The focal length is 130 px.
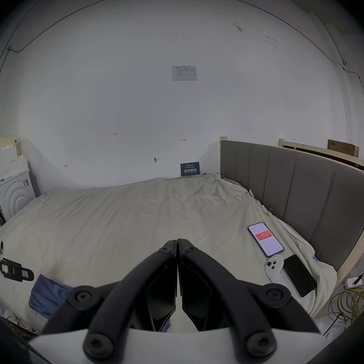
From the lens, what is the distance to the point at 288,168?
1.331 ft

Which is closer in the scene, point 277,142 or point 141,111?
point 141,111

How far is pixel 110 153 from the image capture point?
43.40 inches

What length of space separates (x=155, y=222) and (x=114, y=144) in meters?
0.873

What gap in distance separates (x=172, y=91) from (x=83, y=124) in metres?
0.878

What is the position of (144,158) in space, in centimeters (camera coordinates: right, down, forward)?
(-33.1, -21.3, 116.2)

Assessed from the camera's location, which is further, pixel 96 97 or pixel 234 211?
pixel 96 97

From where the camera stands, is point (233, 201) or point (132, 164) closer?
point (233, 201)

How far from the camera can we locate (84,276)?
29.1 centimetres

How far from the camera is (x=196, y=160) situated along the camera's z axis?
1230mm

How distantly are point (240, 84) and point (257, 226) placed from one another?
1.312 metres

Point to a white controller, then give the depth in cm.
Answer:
[273,270], 26.2 cm

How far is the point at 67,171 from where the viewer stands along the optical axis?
3.519 ft

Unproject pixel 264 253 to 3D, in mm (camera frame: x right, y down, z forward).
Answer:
(274, 236, 348)

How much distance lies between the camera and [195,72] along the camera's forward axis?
3.159 ft

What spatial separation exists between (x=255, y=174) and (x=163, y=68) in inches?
45.08

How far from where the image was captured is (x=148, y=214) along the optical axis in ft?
2.114

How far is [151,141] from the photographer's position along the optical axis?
1.125 meters
